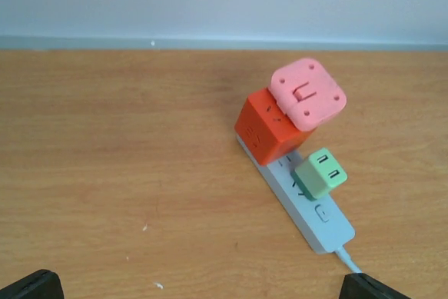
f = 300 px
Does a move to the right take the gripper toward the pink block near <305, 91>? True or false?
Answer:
True
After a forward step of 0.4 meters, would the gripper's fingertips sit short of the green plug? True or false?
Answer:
False
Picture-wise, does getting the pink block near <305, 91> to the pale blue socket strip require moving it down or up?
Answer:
Down
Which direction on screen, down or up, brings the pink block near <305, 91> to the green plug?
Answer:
Down
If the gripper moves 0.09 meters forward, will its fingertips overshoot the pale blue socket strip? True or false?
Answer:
False
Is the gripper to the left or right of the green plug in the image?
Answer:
Left
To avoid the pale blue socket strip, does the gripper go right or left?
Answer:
Left
